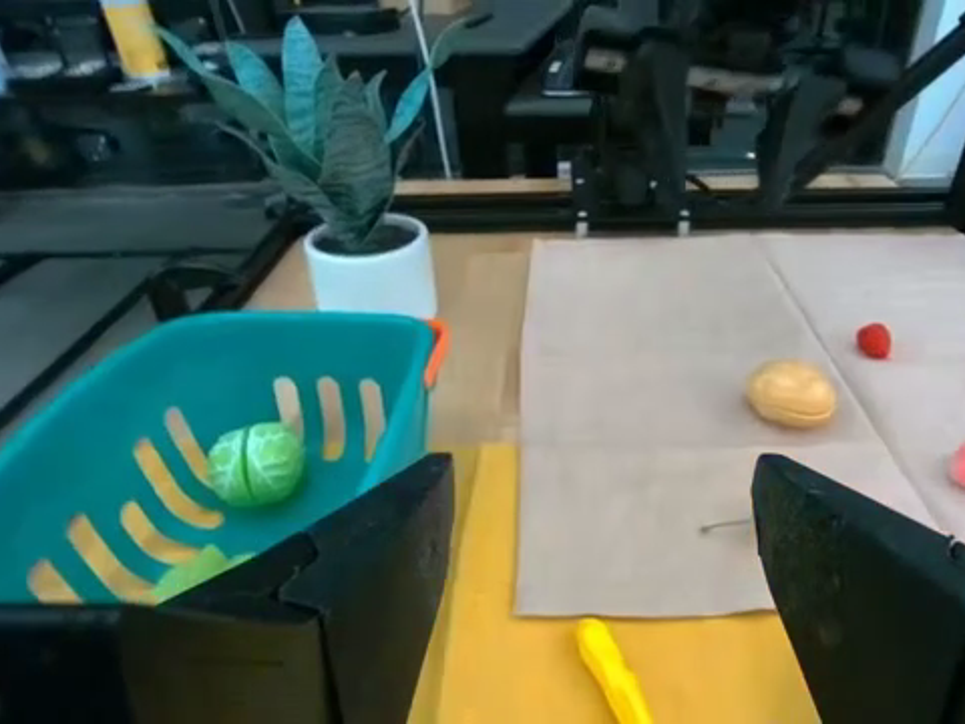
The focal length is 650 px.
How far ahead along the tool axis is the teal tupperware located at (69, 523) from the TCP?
5.9 in
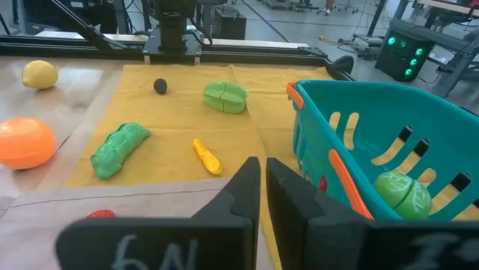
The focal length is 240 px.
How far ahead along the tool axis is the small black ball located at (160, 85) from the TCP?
12.5 in
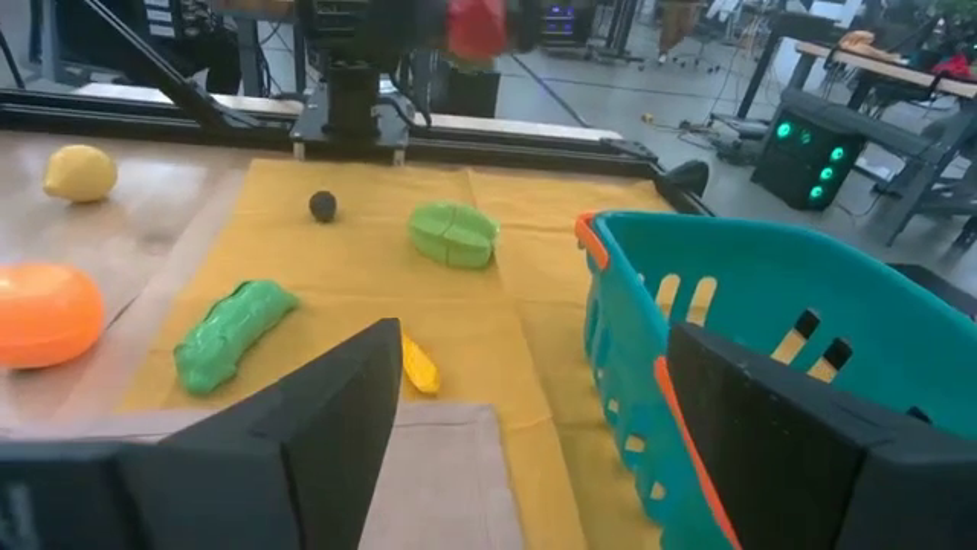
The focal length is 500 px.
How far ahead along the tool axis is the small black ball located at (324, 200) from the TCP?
12.5 in
